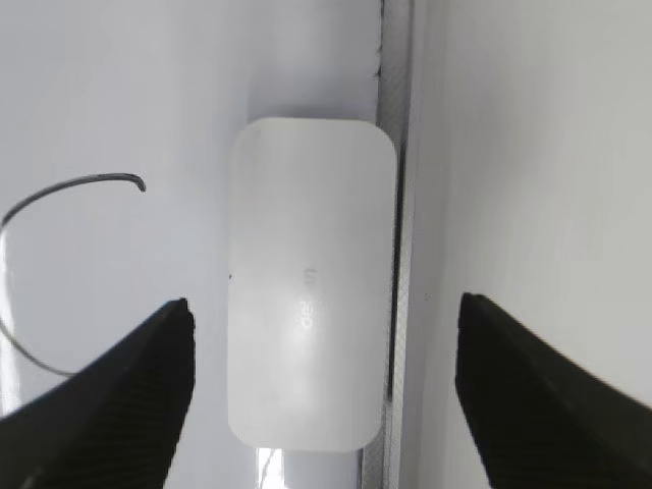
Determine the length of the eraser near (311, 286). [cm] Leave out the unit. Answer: 13.7
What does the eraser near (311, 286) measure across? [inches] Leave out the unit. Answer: 2.6
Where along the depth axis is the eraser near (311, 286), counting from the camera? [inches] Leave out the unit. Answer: 8.1
